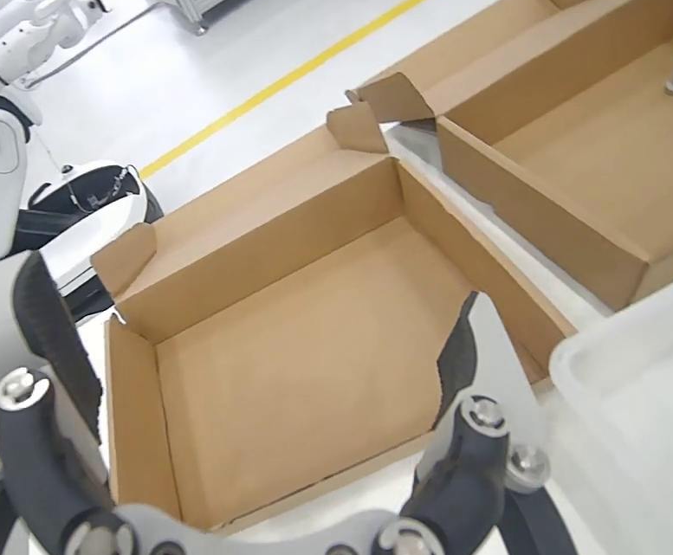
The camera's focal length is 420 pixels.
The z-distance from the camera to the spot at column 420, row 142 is 49 cm.
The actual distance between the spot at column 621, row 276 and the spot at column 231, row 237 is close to 30 cm.
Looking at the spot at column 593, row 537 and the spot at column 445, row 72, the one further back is the spot at column 445, row 72.
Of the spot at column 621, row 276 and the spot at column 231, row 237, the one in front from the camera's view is the spot at column 621, row 276.
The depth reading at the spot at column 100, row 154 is 217 cm.
